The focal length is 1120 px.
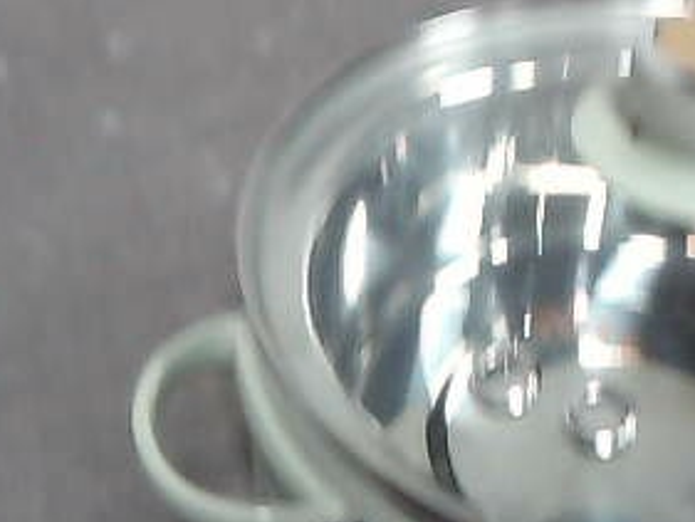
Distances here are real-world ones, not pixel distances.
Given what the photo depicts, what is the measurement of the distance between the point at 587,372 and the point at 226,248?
174mm

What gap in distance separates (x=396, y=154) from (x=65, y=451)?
6.90 inches

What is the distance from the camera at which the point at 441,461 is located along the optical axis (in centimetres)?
38.4

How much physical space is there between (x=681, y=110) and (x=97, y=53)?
1.397ft

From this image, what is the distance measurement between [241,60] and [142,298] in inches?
6.96

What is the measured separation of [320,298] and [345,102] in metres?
0.07

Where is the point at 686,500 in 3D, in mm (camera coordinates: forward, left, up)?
(383, -116, -83)

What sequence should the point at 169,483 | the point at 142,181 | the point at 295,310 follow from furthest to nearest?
the point at 142,181
the point at 295,310
the point at 169,483

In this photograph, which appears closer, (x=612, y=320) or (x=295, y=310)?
(x=295, y=310)

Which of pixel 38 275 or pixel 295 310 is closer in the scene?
pixel 295 310

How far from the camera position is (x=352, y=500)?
25.7 cm

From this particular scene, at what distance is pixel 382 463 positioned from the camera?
248mm

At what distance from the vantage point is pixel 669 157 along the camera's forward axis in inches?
10.49

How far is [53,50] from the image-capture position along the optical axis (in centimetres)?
62.0

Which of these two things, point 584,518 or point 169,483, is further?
point 584,518

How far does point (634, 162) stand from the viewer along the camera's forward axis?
10.66 inches

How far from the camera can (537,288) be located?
40.3 cm

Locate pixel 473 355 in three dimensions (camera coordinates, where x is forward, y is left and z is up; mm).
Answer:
(402, -45, -34)

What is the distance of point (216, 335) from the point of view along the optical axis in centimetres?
30.7

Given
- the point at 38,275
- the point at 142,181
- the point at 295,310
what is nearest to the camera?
the point at 295,310

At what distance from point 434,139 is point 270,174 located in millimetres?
67

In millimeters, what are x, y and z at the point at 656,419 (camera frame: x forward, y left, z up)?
(406, -112, -58)

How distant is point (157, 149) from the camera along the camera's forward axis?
0.56 meters
